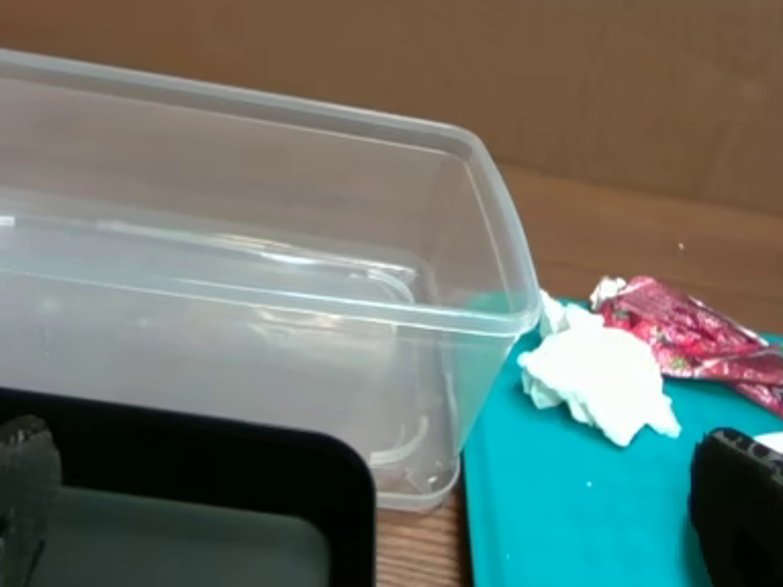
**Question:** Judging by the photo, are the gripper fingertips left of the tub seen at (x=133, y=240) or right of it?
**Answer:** Right

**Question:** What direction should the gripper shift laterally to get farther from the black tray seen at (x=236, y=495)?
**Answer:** Right

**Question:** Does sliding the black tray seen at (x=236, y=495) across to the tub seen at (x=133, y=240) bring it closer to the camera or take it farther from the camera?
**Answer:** Farther

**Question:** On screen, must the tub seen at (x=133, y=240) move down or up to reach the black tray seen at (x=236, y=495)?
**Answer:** Down

